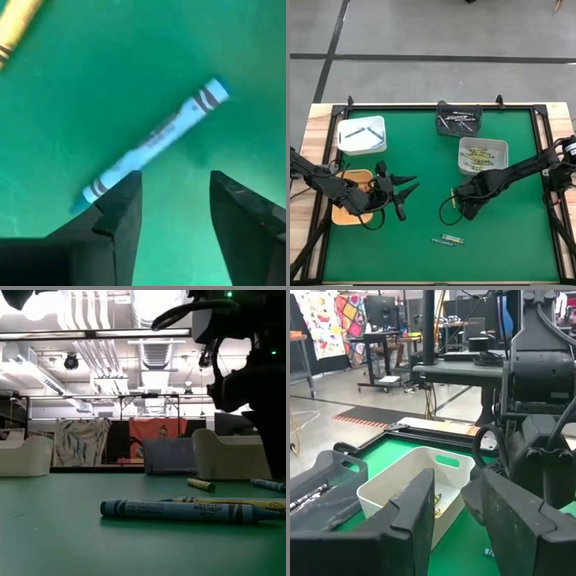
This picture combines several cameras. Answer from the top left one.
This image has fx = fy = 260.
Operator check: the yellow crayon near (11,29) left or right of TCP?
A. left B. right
A. left
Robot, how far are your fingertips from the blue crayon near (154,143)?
21 millimetres
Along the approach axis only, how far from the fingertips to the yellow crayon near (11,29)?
11 millimetres
